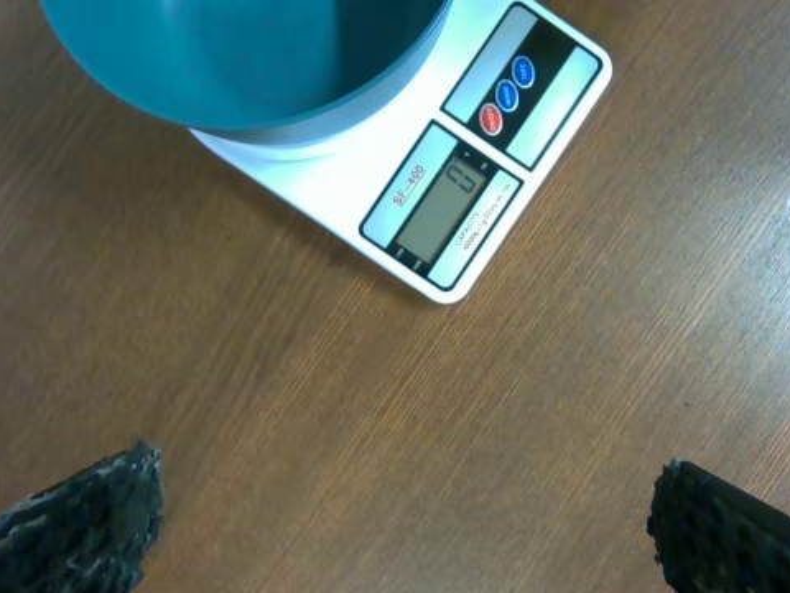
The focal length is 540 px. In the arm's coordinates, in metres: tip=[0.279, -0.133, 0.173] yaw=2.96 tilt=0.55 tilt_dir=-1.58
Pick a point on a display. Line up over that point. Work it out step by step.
Display: pixel (453, 191)
Spot straight below the gripper: (451, 393)
Gap right in the image ≈ 0.001 m
Gap up in the image ≈ 0.101 m
Image right, in the arm's axes = (cos(yaw), sin(yaw)) = (cos(2.96), sin(2.96)) = (-0.984, 0.181)
Image up, in the arm's axes = (-sin(yaw), cos(yaw)) = (-0.181, -0.984)
Move = gap right · image right + gap up · image up = 0.001 · (-0.984, 0.181) + 0.101 · (-0.181, -0.984) = (-0.019, -0.099) m
Target = tip + move = (0.279, -0.133) + (-0.019, -0.099) = (0.260, -0.232) m
Distance to move = √((-0.019)² + (-0.099)²) = 0.101 m
Lined up before moving (within 0.02 m)? 0.101 ≥ 0.02, so no
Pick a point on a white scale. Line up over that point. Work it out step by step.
White scale: pixel (420, 182)
Spot straight below the gripper: (451, 393)
Gap right in the image ≈ -0.015 m
Gap up in the image ≈ 0.105 m
Image right, in the arm's axes = (cos(yaw), sin(yaw)) = (cos(2.96), sin(2.96)) = (-0.984, 0.181)
Image up, in the arm's axes = (-sin(yaw), cos(yaw)) = (-0.181, -0.984)
Move = gap right · image right + gap up · image up = -0.015 · (-0.984, 0.181) + 0.105 · (-0.181, -0.984) = (-0.004, -0.106) m
Target = tip + move = (0.279, -0.133) + (-0.004, -0.106) = (0.275, -0.239) m
Distance to move = √((-0.004)² + (-0.106)²) = 0.106 m
Lined up before moving (within 0.02 m)? 0.106 ≥ 0.02, so no
